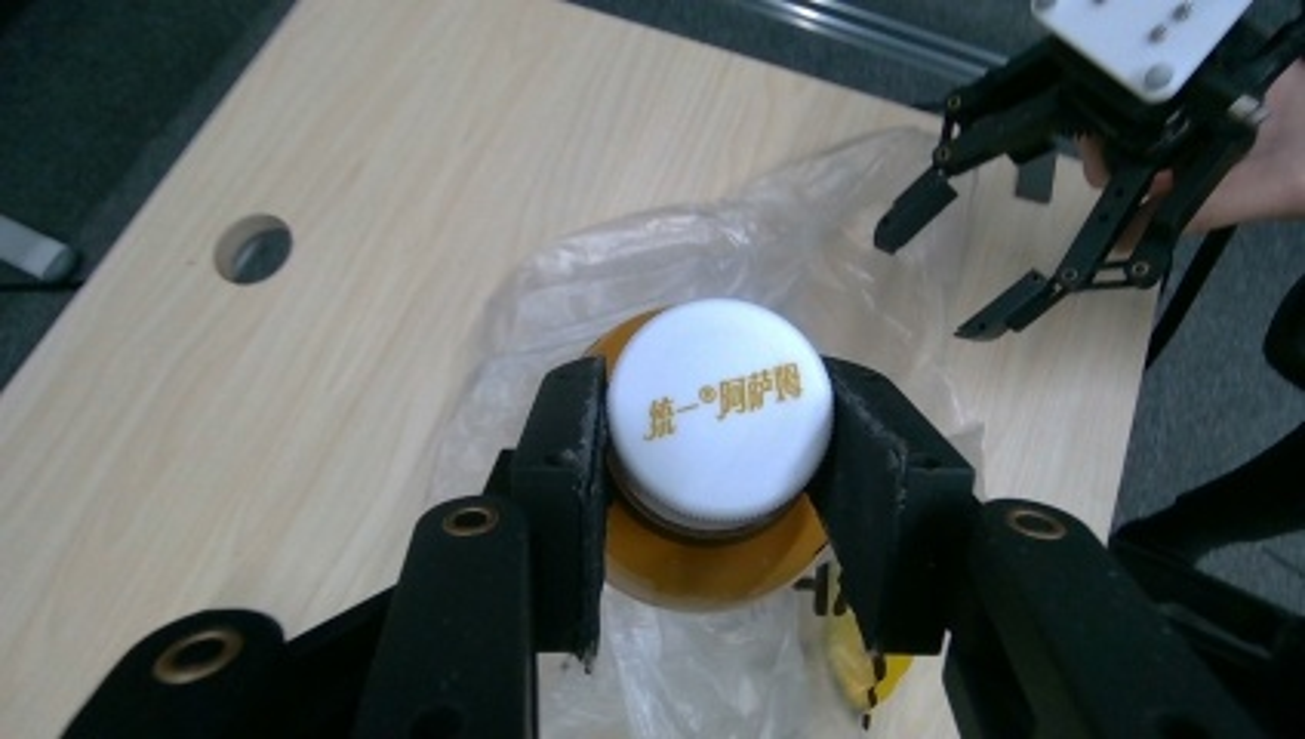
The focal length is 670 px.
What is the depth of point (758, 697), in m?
0.325
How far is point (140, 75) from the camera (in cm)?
134.8
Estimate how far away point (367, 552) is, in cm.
35.2
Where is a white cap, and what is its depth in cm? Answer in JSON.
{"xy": [718, 389], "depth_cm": 9.2}
